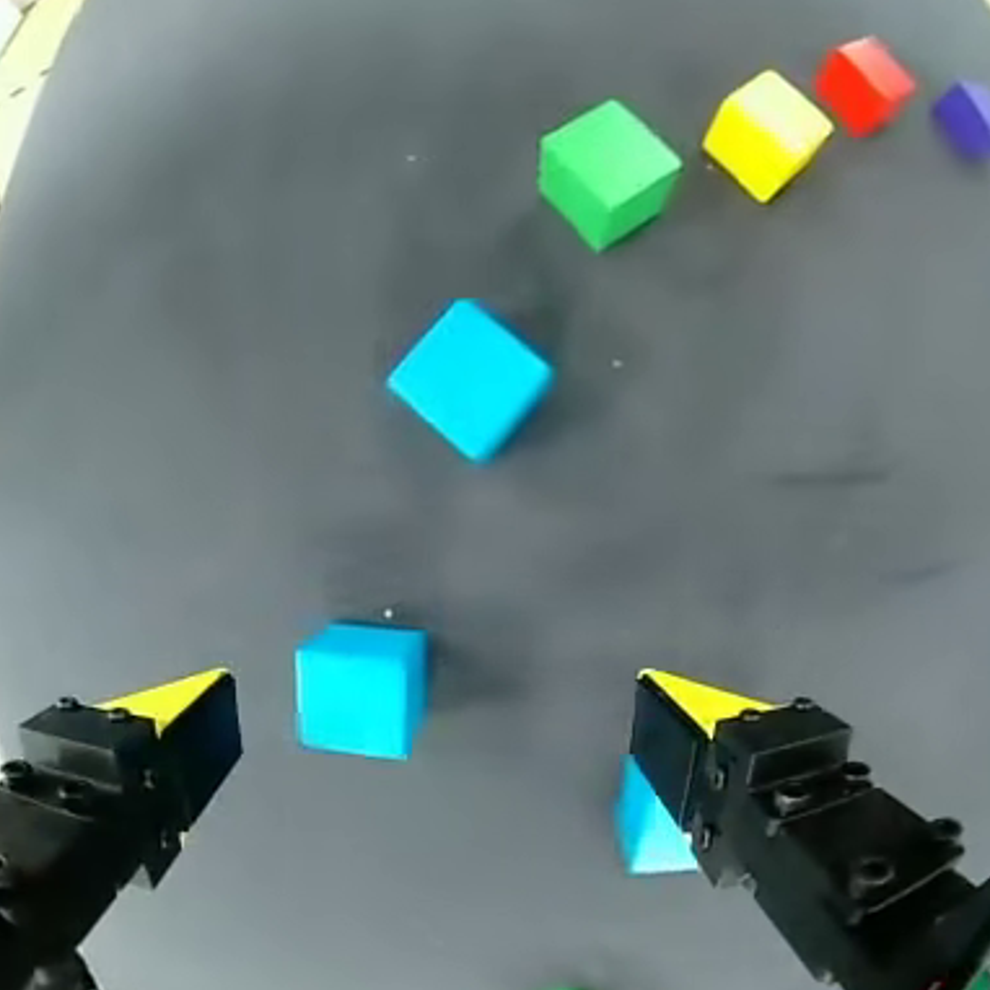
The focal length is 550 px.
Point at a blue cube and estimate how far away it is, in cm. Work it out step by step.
Location: (470, 377)
Edges: (425, 338), (520, 421)
Size in pixels = √((520 - 425)² + (421 - 338)²) = 126 px
Actual size ≈ 3.1 cm
Depth = focal length × actual size / size in pixels = 550 × 3.1 / 126 = 13.5 cm
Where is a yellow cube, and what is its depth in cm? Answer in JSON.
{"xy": [768, 130], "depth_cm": 12.1}
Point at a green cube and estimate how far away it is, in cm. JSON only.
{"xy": [607, 169], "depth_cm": 12.6}
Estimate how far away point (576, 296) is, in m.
0.156
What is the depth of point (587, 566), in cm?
15.6
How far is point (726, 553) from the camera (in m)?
0.150
